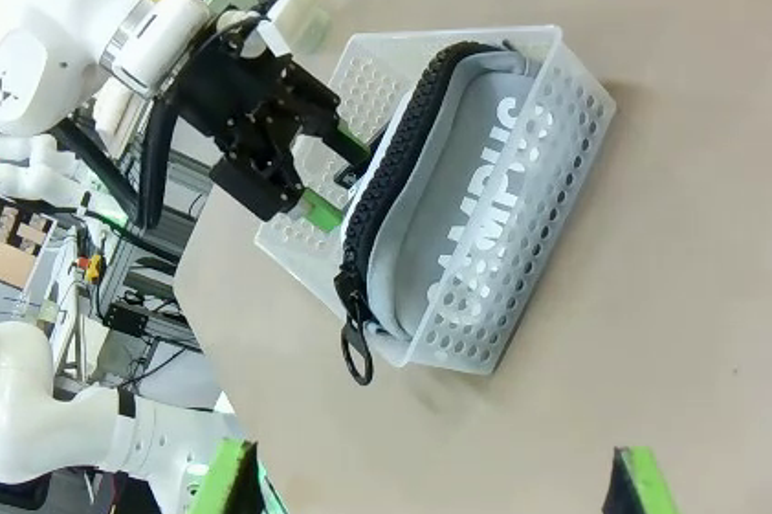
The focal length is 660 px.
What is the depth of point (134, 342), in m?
2.553
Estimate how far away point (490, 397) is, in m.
0.403
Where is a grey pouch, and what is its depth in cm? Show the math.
Pixel: (406, 204)
Opposite edges: (343, 352), (486, 46)
Apparent size = √((486 - 343)² + (352 - 46)²) = 338 px
Physical size ≈ 21.3 cm
Distance = focal length × physical size / apparent size = 660 × 21.3 / 338 = 41.6 cm
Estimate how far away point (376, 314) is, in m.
0.381
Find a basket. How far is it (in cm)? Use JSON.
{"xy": [541, 149], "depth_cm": 37.3}
